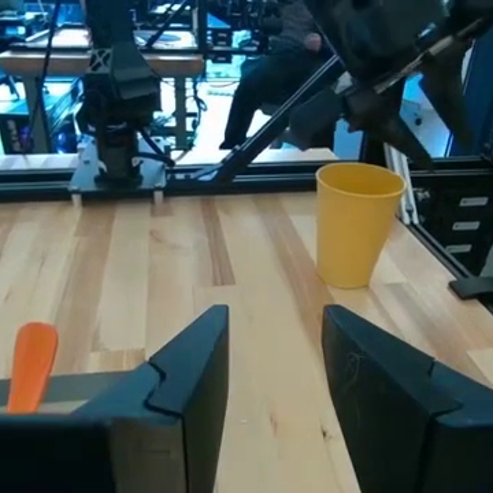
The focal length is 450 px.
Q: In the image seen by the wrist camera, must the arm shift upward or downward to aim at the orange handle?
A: Down.
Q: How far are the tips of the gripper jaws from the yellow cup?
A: Around 31.7 cm.
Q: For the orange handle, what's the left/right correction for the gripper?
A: 10.5 cm to the left.
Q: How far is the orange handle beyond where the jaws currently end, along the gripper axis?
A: Around 8.5 cm.
